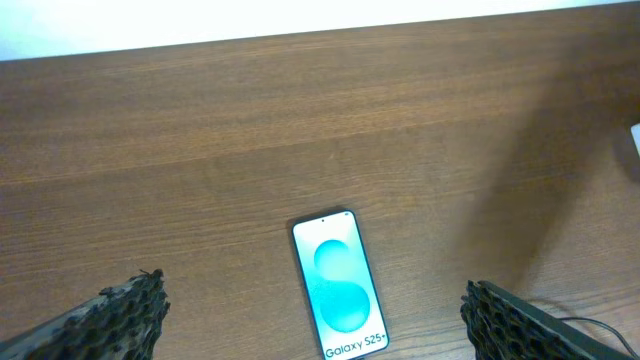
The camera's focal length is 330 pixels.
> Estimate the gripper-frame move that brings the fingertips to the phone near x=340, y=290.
right: 22 millimeters, down: 197 millimeters and forward: 200 millimeters
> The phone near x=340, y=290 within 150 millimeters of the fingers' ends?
no
